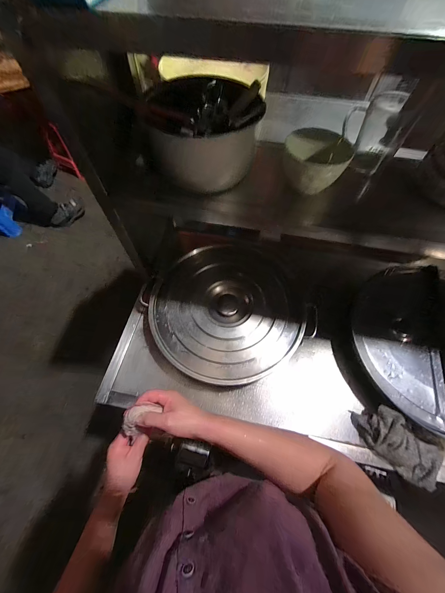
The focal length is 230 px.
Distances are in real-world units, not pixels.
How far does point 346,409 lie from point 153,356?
1.647 feet

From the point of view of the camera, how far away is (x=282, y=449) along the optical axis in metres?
0.336

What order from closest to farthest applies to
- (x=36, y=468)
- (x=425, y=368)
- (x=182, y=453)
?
1. (x=425, y=368)
2. (x=182, y=453)
3. (x=36, y=468)

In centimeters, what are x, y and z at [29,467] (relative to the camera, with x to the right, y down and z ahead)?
(-98.1, 86.5, 117.2)

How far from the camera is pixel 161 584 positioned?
0.232m

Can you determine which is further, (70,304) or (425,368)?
(70,304)

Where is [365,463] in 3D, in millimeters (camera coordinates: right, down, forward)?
(466, 546, 754)

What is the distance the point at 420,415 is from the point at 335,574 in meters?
0.474

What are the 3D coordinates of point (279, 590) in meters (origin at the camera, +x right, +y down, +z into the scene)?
(0.045, 0.234, 0.184)

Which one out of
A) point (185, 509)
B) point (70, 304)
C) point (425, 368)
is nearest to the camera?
point (185, 509)

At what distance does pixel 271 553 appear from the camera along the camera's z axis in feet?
0.686

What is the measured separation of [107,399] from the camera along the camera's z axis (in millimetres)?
568

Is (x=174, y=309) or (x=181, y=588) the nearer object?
(x=181, y=588)

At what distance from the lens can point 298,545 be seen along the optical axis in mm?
211

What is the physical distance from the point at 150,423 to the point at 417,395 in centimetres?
57.5

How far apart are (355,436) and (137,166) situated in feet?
2.459

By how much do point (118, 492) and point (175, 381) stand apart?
24.6 cm

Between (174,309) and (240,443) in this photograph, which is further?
(174,309)

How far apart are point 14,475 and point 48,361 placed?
1.783 feet

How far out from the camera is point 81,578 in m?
0.311

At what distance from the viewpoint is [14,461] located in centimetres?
115.6

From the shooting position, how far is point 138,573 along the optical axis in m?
0.250

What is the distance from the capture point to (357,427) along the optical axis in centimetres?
53.9
